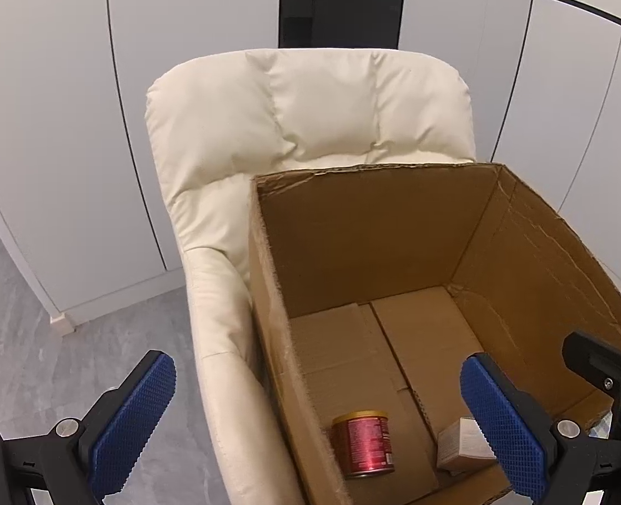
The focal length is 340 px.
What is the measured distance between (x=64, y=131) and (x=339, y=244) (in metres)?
0.65

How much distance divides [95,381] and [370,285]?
817 mm

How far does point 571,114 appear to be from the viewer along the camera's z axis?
1000 mm

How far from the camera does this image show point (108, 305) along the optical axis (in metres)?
0.91

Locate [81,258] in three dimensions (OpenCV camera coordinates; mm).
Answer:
(-616, 14, 769)

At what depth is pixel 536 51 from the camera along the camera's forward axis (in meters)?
1.01

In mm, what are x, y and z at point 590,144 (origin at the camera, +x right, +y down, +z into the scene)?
(1116, -438, 970)

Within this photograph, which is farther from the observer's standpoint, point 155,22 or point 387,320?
point 155,22

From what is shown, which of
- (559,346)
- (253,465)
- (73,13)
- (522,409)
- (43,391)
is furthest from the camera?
(43,391)

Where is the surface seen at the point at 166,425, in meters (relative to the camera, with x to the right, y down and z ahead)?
(-0.361, 0.429, 0.718)

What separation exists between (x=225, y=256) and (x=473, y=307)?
0.34 m

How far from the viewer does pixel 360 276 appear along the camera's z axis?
1.361 ft

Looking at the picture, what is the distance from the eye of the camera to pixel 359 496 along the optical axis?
28.0 centimetres

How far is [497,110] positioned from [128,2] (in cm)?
142.8

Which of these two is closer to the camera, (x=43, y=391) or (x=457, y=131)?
(x=457, y=131)

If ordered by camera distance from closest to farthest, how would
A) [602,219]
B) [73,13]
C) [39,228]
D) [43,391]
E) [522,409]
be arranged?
[522,409] < [73,13] < [39,228] < [43,391] < [602,219]

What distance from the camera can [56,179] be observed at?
2.011 feet

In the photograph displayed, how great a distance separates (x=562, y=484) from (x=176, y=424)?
0.87 meters

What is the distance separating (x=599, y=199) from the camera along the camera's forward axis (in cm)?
100.9

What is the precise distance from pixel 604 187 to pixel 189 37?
4.910ft

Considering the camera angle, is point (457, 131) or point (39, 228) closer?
point (457, 131)

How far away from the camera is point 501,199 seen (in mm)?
365

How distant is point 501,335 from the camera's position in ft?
1.28
